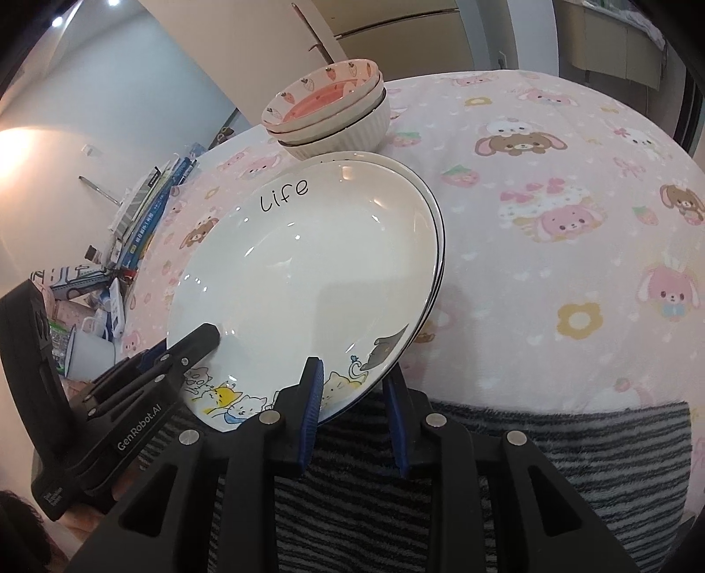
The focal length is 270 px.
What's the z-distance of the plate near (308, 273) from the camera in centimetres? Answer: 18.9 cm
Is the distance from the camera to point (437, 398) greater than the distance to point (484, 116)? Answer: no
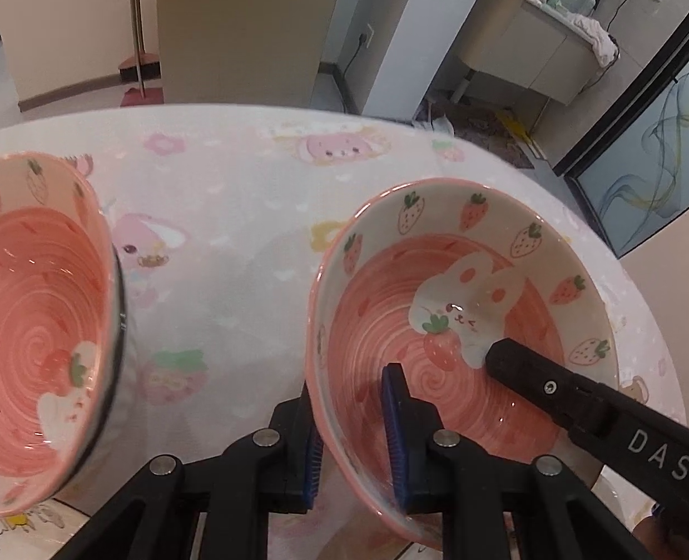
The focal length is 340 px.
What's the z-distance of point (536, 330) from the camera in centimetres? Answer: 13.2 cm
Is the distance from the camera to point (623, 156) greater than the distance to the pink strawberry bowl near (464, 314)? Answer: yes
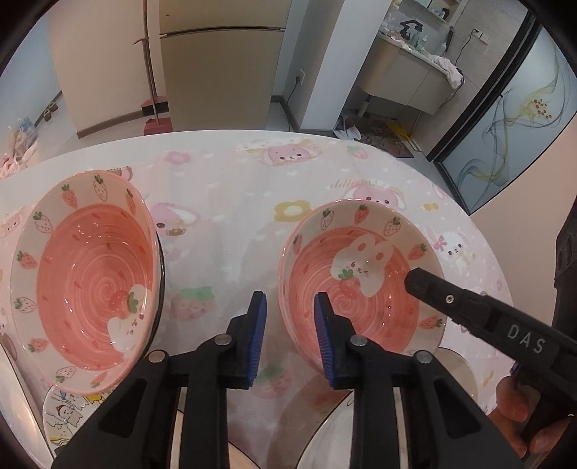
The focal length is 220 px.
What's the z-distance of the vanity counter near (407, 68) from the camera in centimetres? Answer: 85.7 cm
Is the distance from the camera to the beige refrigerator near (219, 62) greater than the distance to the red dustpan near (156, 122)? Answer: no
